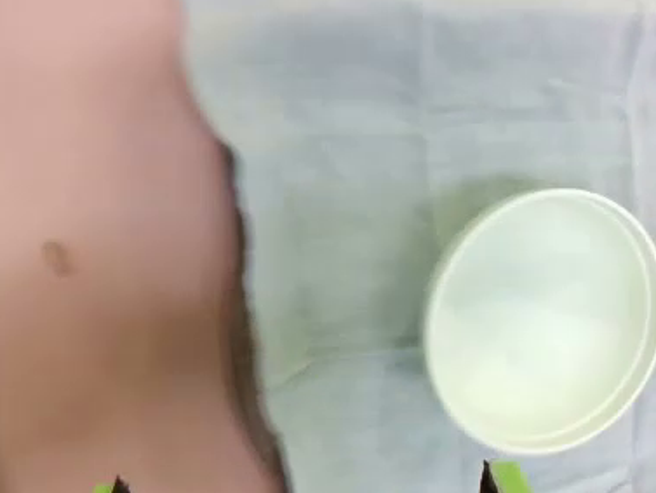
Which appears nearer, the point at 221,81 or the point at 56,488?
the point at 221,81

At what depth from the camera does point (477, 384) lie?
0.828 feet

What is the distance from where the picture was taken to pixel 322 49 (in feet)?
0.836

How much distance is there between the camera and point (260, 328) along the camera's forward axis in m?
0.268

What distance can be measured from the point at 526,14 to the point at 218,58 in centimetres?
13.6

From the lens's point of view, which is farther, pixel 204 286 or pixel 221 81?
pixel 204 286

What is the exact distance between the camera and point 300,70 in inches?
10.11

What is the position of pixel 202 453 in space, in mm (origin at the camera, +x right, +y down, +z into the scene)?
(-62, 99, 291)

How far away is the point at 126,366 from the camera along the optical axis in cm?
27.9

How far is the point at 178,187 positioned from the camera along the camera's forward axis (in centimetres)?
27.1

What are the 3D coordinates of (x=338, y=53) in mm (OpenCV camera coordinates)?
(4, -81, 257)

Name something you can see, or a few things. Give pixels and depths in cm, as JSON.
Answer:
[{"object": "mint bowl", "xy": [548, 316], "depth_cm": 25.6}]

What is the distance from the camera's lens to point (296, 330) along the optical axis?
277mm

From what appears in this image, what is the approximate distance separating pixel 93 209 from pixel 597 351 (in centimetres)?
23.1

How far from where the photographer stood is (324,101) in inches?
10.50

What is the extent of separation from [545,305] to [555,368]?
0.028 meters

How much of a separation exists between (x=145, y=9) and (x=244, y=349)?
0.522ft
